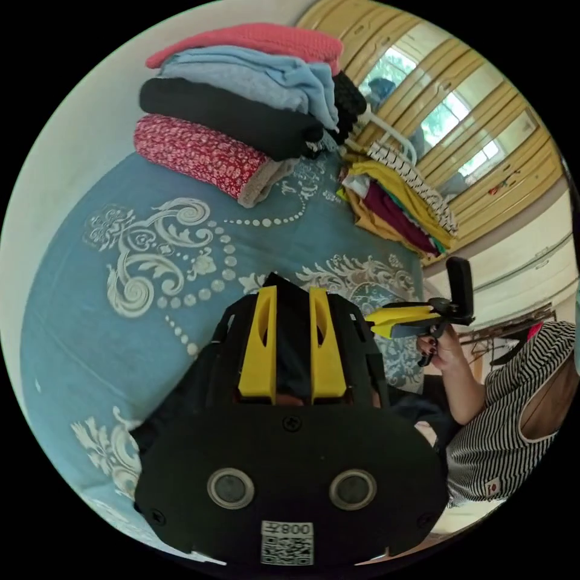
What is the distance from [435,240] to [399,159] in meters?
0.269

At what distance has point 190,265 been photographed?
0.766 ft

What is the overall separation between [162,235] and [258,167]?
201 mm

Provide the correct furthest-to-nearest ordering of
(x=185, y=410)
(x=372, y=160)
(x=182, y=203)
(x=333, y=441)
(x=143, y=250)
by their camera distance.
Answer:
(x=372, y=160), (x=182, y=203), (x=143, y=250), (x=185, y=410), (x=333, y=441)

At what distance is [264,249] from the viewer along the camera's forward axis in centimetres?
28.8

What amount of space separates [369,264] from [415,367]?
0.275 m

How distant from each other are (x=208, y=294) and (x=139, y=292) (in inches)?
4.42

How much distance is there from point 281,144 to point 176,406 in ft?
1.387

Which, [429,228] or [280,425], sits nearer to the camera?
[280,425]

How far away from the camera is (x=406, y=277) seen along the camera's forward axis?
1.373 ft

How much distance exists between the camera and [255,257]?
277 millimetres

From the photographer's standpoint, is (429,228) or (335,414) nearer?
(335,414)

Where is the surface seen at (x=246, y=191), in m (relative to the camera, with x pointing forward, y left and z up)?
(0.248, 0.076, 0.175)

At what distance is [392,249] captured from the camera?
0.439 meters

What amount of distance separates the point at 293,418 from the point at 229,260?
0.831ft

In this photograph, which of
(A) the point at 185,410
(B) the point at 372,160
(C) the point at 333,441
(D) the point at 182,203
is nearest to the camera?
(C) the point at 333,441

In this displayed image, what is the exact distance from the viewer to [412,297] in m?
0.397

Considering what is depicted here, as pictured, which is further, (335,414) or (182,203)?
(182,203)

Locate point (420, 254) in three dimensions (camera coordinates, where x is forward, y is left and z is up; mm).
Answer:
(474, -436, 141)

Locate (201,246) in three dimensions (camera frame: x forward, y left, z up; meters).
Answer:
(0.249, 0.149, 0.082)

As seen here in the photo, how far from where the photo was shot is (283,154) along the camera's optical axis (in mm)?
246

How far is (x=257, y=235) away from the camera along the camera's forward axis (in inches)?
11.50

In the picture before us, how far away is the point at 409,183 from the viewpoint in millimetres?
325
